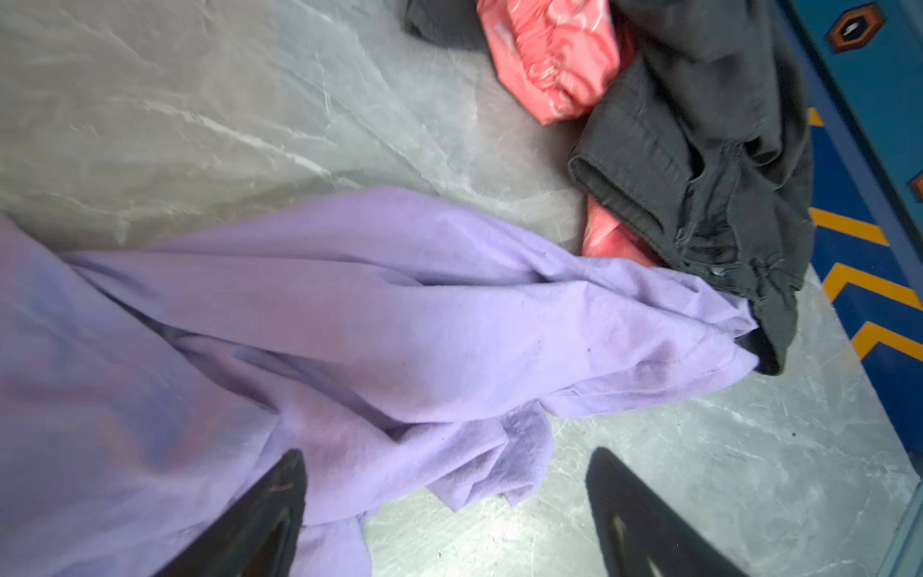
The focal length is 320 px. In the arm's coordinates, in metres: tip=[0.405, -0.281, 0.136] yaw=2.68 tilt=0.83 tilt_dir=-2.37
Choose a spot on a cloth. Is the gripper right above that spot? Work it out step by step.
Cloth: at (400, 310)
Spot straight below the gripper: (397, 438)
Gap right in the image ≈ -0.005 m
Gap up in the image ≈ 0.057 m
Image right, in the arm's axes = (cos(yaw), sin(yaw)) = (cos(2.68), sin(2.68)) = (-0.895, 0.445)
Image up, in the arm's axes = (-sin(yaw), cos(yaw)) = (-0.445, -0.895)
Move = gap right × image right + gap up × image up = -0.005 × (-0.895, 0.445) + 0.057 × (-0.445, -0.895) = (-0.021, -0.053) m
Goal = tip + move = (0.405, -0.281) + (-0.021, -0.053) = (0.384, -0.334) m
Length of the move = √((-0.021)² + (-0.053)²) = 0.057 m
Lined up (within 0.02 m)? 0.057 ≥ 0.02, so no
